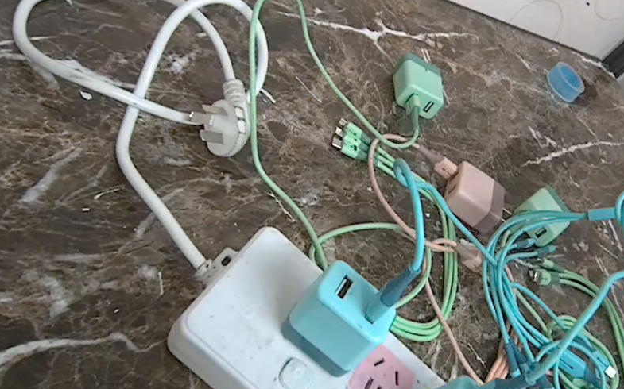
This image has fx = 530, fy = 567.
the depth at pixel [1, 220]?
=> Looks like 28.4 centimetres.
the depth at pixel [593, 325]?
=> Looks like 44.4 centimetres.
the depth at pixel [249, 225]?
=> Looks like 34.2 centimetres.
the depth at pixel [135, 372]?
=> Looks like 27.3 centimetres.
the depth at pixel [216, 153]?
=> Looks like 35.3 centimetres.
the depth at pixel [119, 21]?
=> Looks like 38.1 centimetres.
